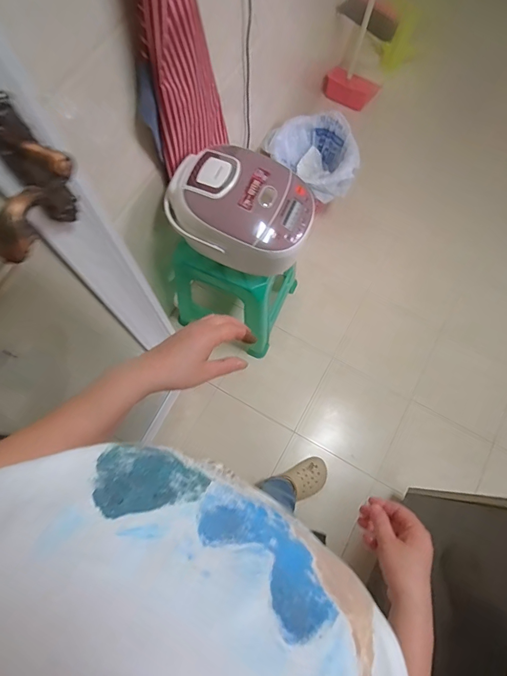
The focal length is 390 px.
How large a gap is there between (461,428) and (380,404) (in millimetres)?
302

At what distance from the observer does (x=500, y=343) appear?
5.075ft

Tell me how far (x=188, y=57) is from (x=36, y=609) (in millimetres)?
887

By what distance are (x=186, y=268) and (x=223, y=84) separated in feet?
1.629

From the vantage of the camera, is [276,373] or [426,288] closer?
[276,373]

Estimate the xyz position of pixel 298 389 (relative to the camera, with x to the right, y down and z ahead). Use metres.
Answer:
(0.166, 0.192, 1.440)

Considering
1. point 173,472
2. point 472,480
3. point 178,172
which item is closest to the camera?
point 173,472

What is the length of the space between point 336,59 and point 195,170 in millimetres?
1608

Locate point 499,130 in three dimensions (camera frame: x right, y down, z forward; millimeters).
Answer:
(1198, -1013, 1899)

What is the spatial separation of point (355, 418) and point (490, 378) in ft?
1.806

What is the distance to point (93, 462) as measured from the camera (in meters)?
0.259

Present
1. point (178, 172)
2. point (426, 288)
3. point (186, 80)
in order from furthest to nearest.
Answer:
point (426, 288)
point (178, 172)
point (186, 80)

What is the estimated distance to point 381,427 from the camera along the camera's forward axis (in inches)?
55.62

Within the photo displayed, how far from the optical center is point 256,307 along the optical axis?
3.809 ft

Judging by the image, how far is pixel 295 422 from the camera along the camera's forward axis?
1396mm

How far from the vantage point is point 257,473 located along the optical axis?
51.86 inches

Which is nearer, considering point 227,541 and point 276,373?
point 227,541

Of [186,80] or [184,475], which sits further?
[186,80]

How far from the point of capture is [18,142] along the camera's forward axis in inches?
13.85

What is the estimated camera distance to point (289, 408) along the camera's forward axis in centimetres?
141.8

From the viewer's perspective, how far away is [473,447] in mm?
1391

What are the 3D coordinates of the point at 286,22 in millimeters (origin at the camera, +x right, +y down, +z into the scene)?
(127, -1215, 1501)

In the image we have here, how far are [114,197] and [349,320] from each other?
1004mm
